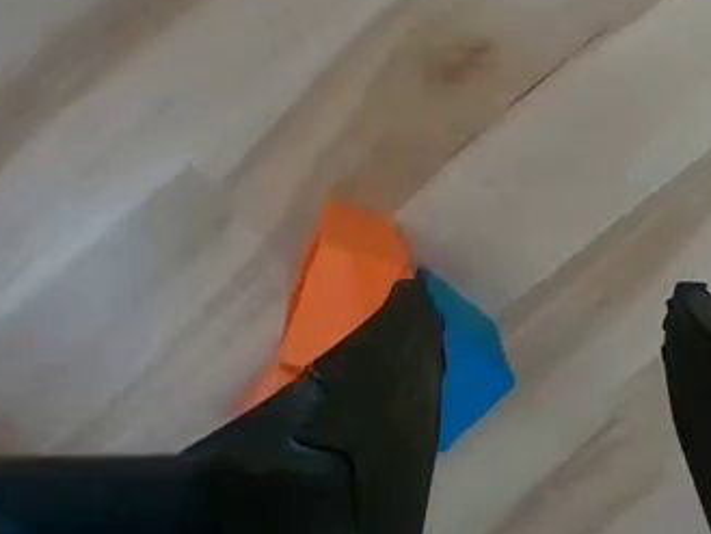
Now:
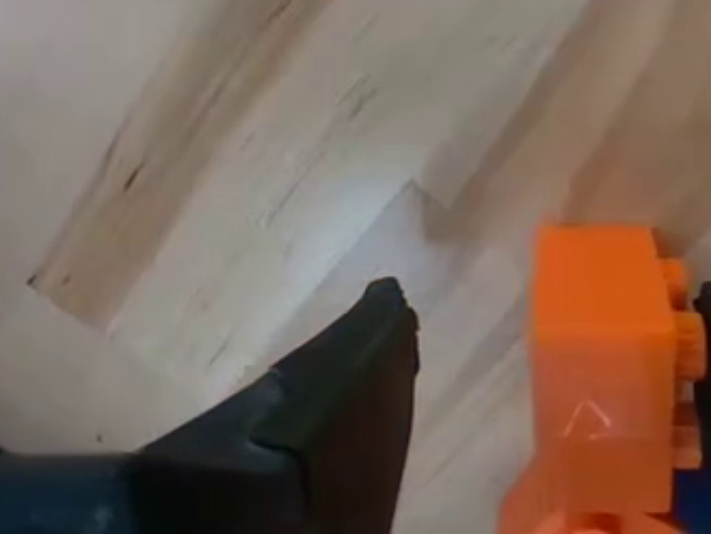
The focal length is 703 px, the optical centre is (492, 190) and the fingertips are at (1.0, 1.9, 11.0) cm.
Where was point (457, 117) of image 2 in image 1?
[230, 126]
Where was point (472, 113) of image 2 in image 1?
[240, 125]
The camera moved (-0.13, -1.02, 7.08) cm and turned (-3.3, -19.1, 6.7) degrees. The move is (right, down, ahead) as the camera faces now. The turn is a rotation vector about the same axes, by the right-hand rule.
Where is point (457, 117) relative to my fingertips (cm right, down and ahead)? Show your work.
Same point in image 1: (230, 126)
Lens distortion: small, but there's too little parallax to triangulate reliably
Estimated depth: about 11.4 cm
Right of the camera = (x - centre x) * depth / focal length = (457 - 492) * 11.4 / 703 = -0.6 cm
Down from the camera = (y - centre y) * depth / focal length = (117 - 190) * 11.4 / 703 = -1.2 cm
Offset = (right, down, depth) - fingertips = (-0.6, -1.2, 11.4) - (1.0, 1.9, 11.0) = (-1.6, -3.1, 0.4) cm
Between the fingers? no
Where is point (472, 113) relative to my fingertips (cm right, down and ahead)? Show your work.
Same point in image 1: (240, 125)
Lens distortion: small
Corrected for the turn = (240, 125) rotated by (3.3, 19.1, -6.7) degrees = (475, 104)
Parallax in y = 104 - 113 = -9 px, too small to triangulate
Estimated depth: about 11.4 cm
Right of the camera = (x - centre x) * depth / focal length = (472 - 492) * 11.4 / 703 = -0.3 cm
Down from the camera = (y - centre y) * depth / focal length = (113 - 190) * 11.4 / 703 = -1.2 cm
Offset = (right, down, depth) - fingertips = (-0.3, -1.2, 11.4) - (1.0, 1.9, 11.0) = (-1.3, -3.1, 0.4) cm
Between the fingers? no
